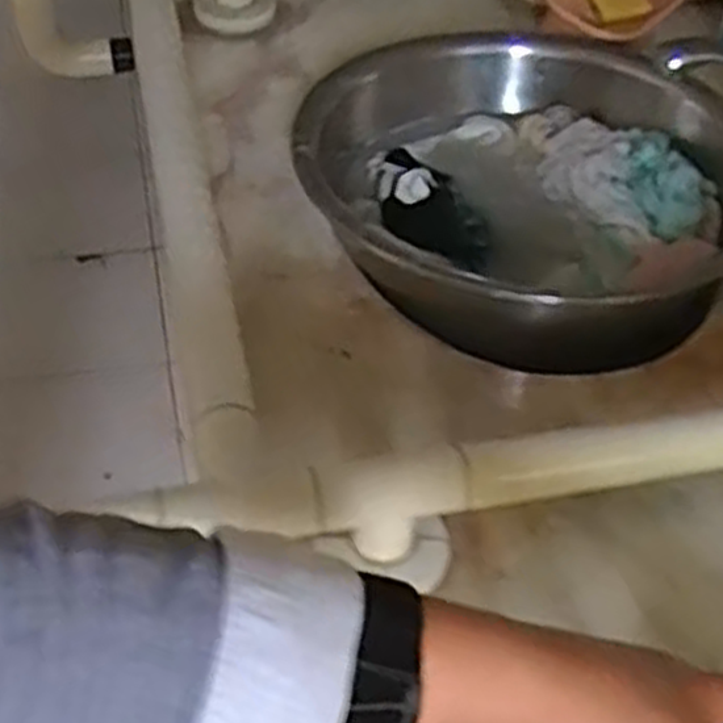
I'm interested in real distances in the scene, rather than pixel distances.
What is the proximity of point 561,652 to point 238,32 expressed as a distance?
0.734 meters

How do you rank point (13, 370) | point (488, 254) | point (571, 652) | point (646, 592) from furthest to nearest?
1. point (13, 370)
2. point (488, 254)
3. point (646, 592)
4. point (571, 652)

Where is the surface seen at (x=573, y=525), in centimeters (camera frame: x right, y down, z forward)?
(12.4, 9.6, 58.8)

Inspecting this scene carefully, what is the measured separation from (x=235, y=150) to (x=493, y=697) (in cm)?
60.6

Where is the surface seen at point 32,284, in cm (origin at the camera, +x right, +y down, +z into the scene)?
(-64.7, -15.0, 200.4)

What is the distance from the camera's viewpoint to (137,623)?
0.277 m

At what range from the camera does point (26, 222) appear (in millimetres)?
2032

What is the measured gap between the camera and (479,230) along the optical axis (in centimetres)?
80.4

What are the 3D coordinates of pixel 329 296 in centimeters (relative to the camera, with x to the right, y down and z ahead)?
(-2.2, -4.4, 69.6)

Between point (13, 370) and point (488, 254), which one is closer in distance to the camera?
point (488, 254)

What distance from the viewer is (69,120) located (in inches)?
75.11

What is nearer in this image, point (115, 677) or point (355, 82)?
point (115, 677)

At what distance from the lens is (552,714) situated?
32.6cm

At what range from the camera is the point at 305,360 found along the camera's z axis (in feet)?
2.209

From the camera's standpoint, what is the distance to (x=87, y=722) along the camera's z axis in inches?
10.80

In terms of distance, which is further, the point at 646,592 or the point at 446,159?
the point at 446,159

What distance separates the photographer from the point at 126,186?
182.7 cm

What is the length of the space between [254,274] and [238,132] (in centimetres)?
20.4

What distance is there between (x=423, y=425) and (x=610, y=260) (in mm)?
208

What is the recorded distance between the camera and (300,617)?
0.293 m

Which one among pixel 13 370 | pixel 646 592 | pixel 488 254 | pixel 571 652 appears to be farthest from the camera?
pixel 13 370

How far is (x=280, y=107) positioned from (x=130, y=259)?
42.79 inches

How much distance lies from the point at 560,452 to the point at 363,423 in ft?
0.525
